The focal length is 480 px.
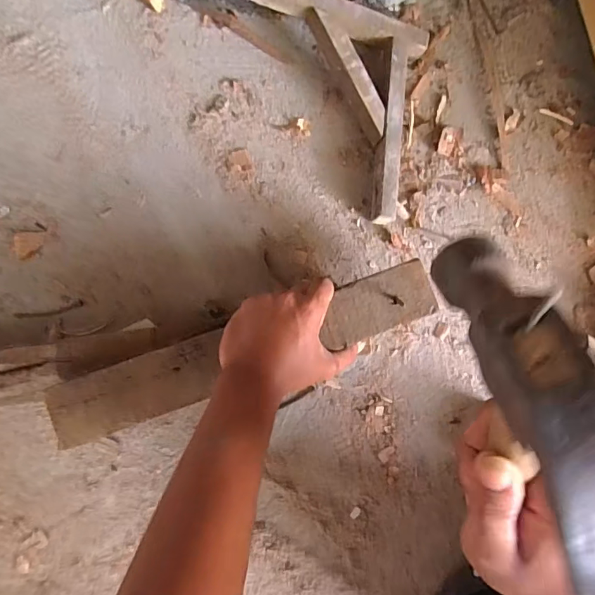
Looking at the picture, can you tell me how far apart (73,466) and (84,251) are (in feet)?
0.758

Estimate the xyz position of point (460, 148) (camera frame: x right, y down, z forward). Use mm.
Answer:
(190, -173, 549)

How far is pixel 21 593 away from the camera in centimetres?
51.4

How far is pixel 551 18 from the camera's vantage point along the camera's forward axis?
1.854 feet

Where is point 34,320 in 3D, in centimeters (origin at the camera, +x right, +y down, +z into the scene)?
(-28.1, 2.5, 53.6)

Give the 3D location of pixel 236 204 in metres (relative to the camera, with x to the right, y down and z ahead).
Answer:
(-0.068, -0.104, 0.550)

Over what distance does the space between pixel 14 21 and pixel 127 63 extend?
13.2 centimetres

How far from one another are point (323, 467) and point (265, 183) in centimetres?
32.4

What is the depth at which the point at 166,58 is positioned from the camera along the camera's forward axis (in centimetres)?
57.0

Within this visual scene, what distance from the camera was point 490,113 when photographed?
1.825ft

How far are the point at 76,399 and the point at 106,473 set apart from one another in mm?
132

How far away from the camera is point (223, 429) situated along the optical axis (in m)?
0.355

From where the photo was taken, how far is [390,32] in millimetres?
524

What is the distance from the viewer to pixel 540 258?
54.3 cm

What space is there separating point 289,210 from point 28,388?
0.320 m

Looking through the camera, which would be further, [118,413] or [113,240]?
[113,240]

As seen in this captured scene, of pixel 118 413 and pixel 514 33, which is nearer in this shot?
pixel 118 413

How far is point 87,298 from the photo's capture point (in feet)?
1.752

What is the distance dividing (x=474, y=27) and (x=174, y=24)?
352 mm

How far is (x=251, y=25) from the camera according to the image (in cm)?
56.9
